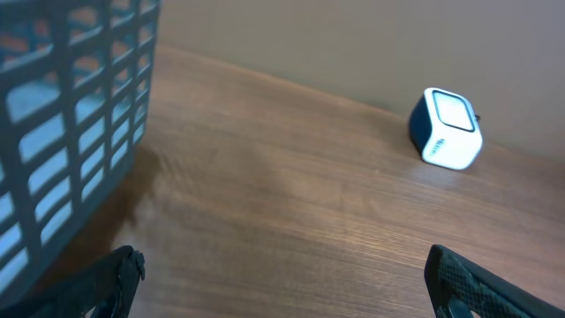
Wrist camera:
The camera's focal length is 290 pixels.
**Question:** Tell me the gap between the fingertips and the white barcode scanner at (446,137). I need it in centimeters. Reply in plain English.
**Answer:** The white barcode scanner at (446,137) is located 44.5 cm from the end effector's fingertips.

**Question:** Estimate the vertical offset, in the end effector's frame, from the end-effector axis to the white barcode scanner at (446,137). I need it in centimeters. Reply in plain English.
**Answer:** The up/down move of the end effector in its own frame that lines it up with the white barcode scanner at (446,137) is 9.4 cm down.

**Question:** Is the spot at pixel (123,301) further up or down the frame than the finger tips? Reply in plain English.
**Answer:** The spot at pixel (123,301) is further down in the frame.

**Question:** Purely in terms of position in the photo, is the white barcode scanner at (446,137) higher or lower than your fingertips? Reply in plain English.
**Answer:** In the photo, the white barcode scanner at (446,137) appears higher than the fingertips.

